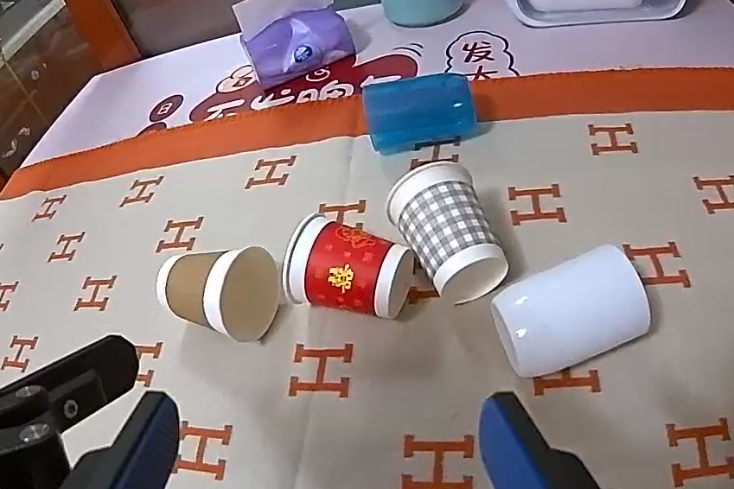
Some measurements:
Query: To separate the brown paper cup at (228, 290) from the white cup at (564, 314) by inserting the gripper between them, on which side of the white cup at (564, 314) does it enter in the image, right or left?
Result: left
Query: With only the camera's flash lighting them and equally reflective surfaces, which should I tell someone will look brighter, the brown paper cup at (228, 290) or the purple tissue pack?
Result: the brown paper cup
Query: If the photo were cut vertically halfway between the white cup at (564, 314) and the red cup at (334, 263), would the red cup at (334, 263) be on the right or left piece?
Result: left
Query: Reading the photo left to right like a line of English text, do you come to the brown paper cup at (228, 290) before or after the photo's centre?
Result: before
